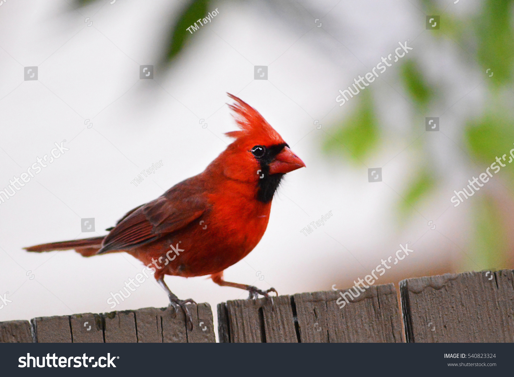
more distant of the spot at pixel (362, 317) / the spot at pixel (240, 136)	The spot at pixel (240, 136)
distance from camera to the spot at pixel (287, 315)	0.62 meters
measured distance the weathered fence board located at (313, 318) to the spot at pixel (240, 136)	0.20 meters
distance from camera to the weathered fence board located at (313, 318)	0.61 meters
